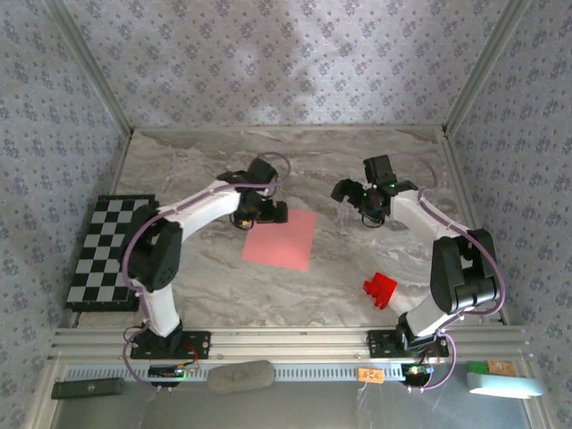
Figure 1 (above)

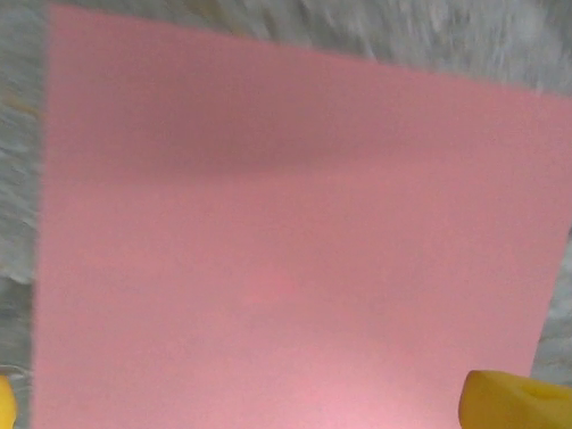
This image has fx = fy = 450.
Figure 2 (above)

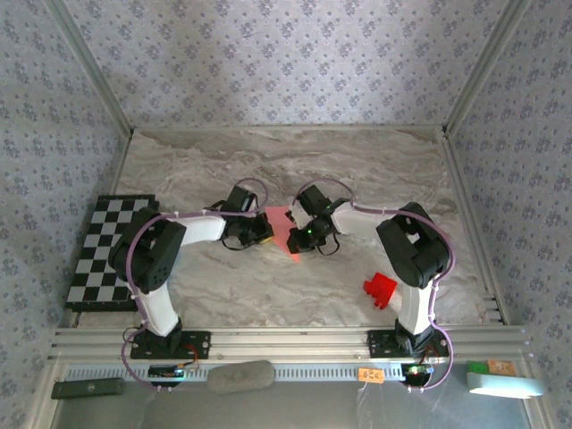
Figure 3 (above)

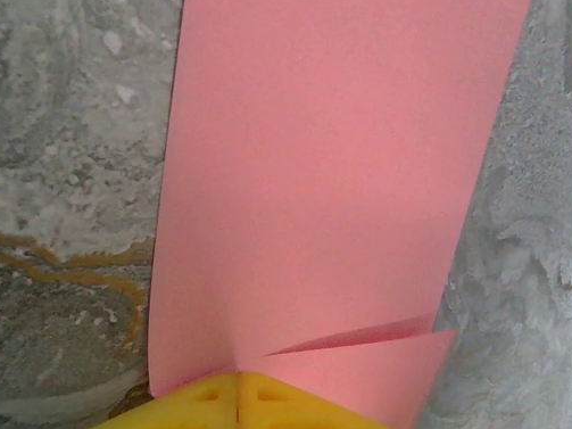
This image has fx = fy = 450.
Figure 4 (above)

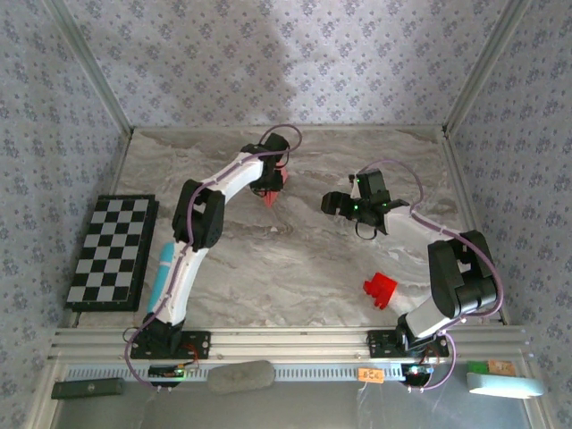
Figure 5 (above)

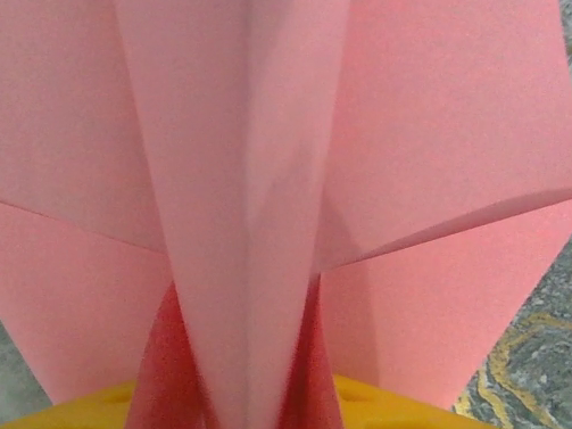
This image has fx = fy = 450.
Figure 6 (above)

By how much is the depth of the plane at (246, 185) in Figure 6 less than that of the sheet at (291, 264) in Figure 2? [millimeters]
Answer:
77 millimeters.
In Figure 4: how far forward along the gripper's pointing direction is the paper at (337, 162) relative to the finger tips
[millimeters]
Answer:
~22 millimeters.
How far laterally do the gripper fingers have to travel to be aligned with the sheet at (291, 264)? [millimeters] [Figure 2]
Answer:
Right: 20 millimeters.
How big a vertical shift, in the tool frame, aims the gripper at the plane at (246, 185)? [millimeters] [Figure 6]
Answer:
Up: 45 millimeters.
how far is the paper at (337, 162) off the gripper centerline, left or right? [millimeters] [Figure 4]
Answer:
Right: 21 millimeters.
